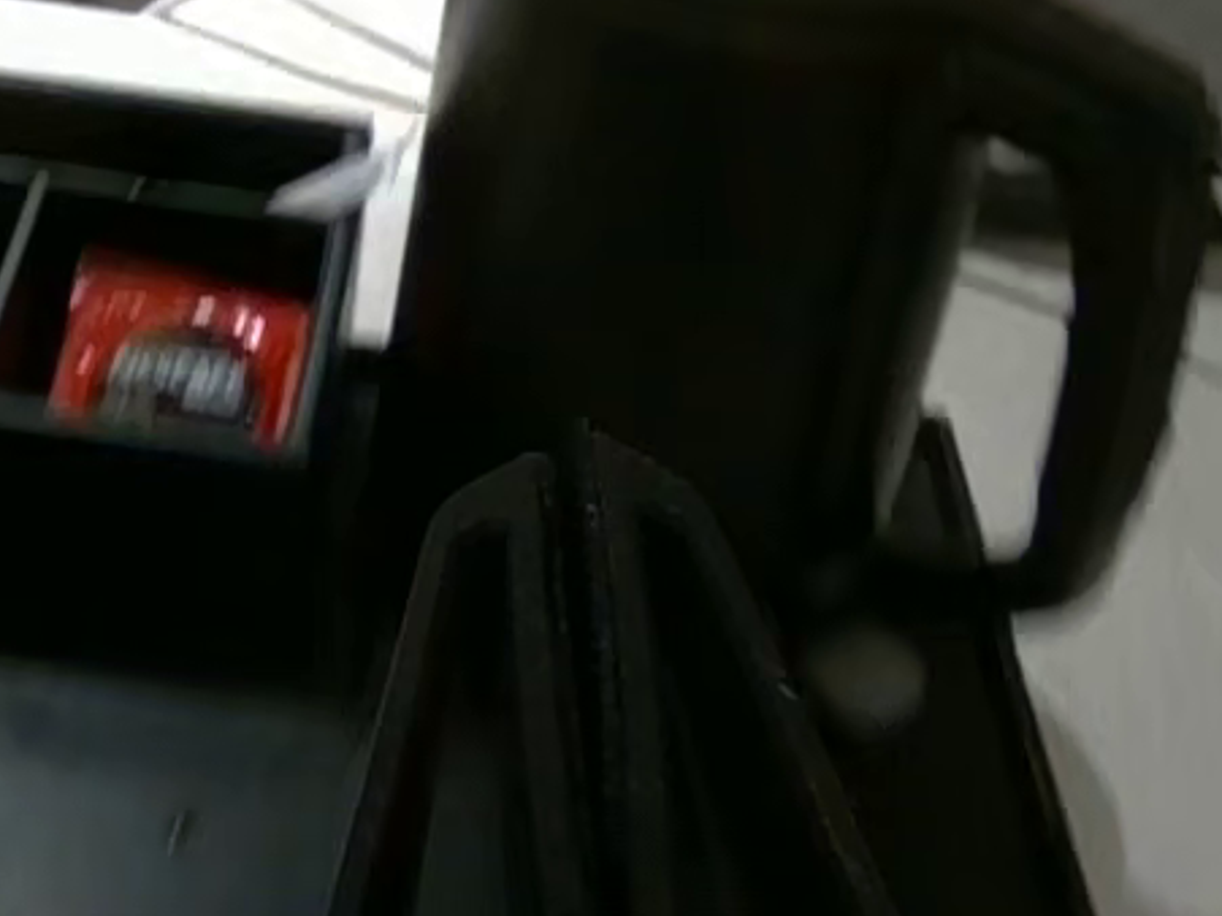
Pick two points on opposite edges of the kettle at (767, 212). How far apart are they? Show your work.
Real size ~ 15.8 cm
Opposite edges: (421, 160), (1195, 277)
Apparent size = sqrt((1195 - 421)**2 + (277 - 160)**2) = 783 px
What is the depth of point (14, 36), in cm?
68.9
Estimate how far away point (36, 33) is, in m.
0.696
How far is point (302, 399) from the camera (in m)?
0.397
